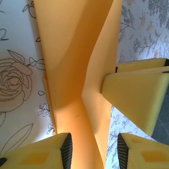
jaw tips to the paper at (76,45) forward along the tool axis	3 centimetres
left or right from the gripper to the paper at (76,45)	Left
